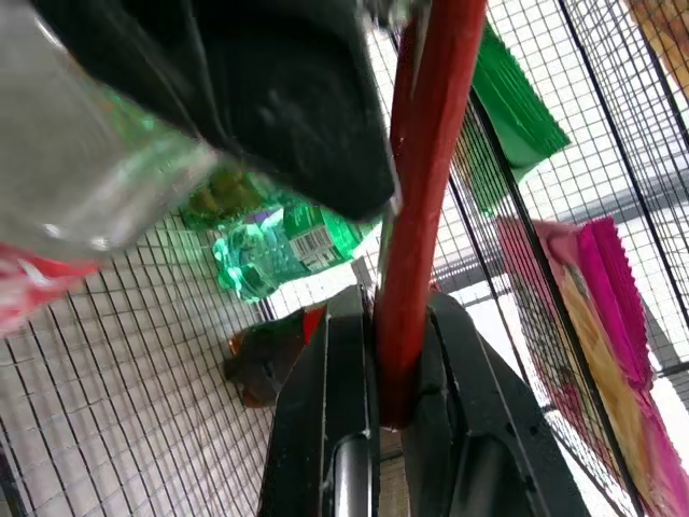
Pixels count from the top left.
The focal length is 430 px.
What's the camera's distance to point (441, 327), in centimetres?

It's about 7.5 centimetres away.

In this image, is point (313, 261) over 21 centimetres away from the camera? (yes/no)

Yes

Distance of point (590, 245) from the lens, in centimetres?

That's 15.3 centimetres.

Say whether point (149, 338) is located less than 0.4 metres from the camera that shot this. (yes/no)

Yes

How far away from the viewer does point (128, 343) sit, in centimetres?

It's about 22.5 centimetres away.

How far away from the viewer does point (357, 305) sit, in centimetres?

I'd estimate 8.3 centimetres.

